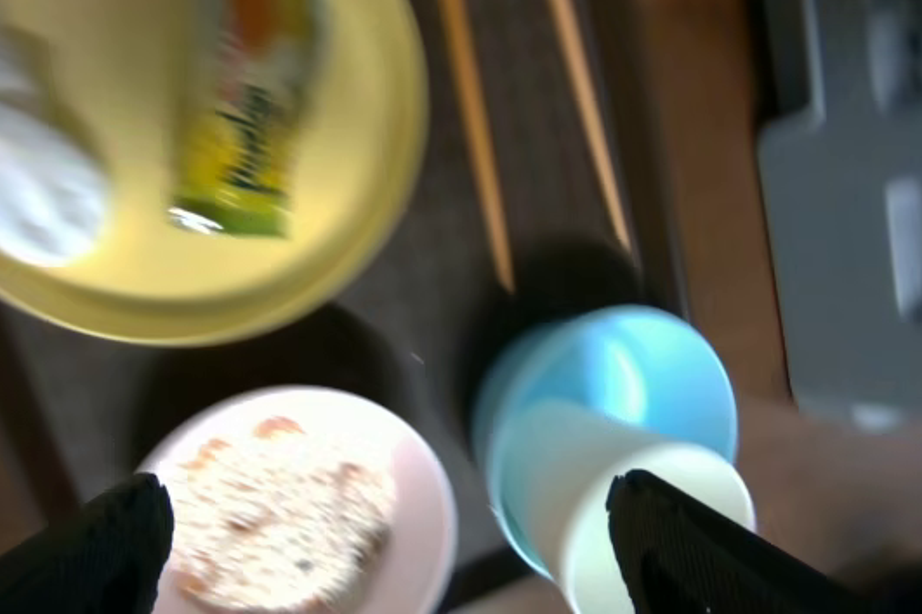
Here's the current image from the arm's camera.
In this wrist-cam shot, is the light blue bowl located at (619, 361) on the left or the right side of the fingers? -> Right
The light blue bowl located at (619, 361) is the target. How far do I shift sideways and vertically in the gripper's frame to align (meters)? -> 0.113 meters to the right, 0.074 meters down
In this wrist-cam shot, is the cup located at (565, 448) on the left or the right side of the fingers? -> Right
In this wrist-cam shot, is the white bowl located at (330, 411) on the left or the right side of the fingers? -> Left
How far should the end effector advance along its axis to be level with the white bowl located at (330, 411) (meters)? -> 0.105 meters
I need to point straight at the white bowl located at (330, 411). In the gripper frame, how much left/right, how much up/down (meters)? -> 0.021 meters to the left, 0.061 meters down
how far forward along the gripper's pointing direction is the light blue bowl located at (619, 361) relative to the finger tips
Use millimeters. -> 163 millimeters
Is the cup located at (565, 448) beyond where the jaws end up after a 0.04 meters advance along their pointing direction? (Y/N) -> Y
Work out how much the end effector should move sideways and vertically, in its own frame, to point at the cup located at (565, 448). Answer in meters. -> 0.067 meters to the right, 0.069 meters down
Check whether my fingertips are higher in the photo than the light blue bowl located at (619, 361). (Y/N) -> N
